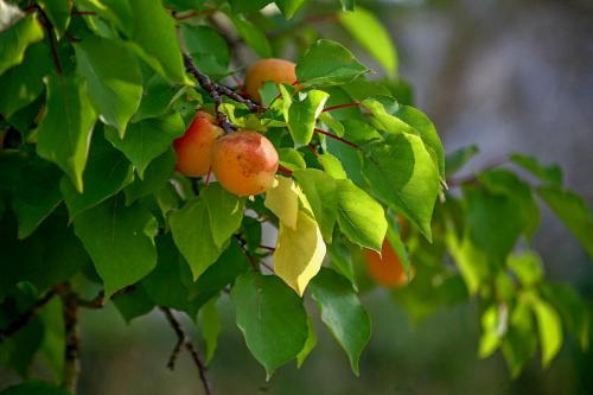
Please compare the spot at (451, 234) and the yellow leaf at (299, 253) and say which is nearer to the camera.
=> yellow leaf at (299, 253)
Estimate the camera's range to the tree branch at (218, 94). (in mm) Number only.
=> 881
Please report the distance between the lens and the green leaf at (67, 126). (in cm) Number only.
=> 75.6
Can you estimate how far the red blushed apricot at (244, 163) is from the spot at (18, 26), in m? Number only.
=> 0.149
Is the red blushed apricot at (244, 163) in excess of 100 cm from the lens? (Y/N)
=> N
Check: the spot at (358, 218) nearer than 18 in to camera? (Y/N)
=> N
